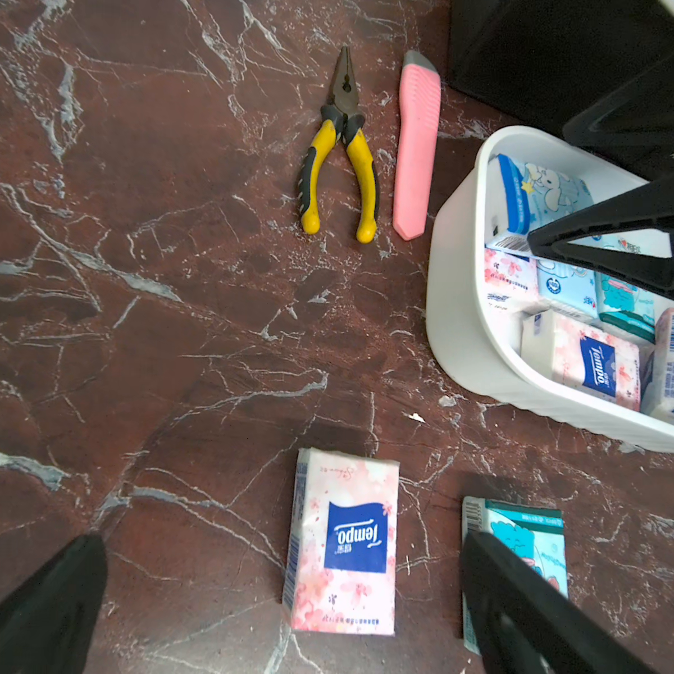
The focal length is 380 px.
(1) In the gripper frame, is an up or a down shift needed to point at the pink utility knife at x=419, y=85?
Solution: up
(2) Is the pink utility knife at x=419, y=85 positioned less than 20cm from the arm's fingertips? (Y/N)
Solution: N
